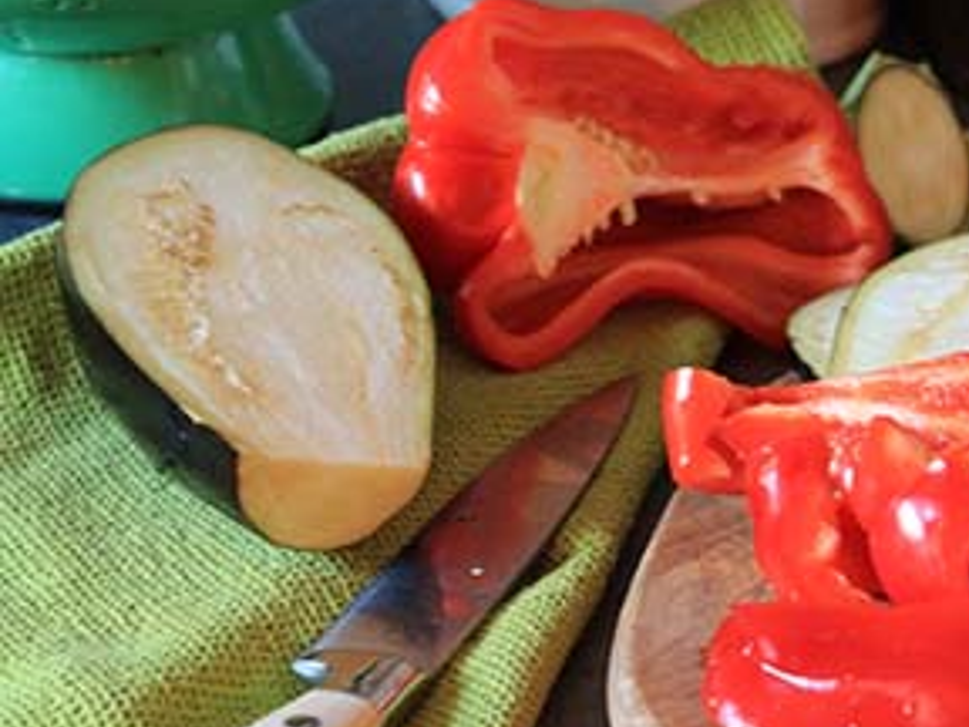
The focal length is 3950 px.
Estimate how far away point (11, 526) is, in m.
0.85
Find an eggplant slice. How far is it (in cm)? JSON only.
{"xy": [254, 328], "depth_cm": 86.0}
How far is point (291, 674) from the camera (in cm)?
81.3
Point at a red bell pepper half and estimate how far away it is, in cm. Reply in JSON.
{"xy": [620, 180], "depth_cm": 93.5}
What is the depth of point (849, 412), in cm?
81.2
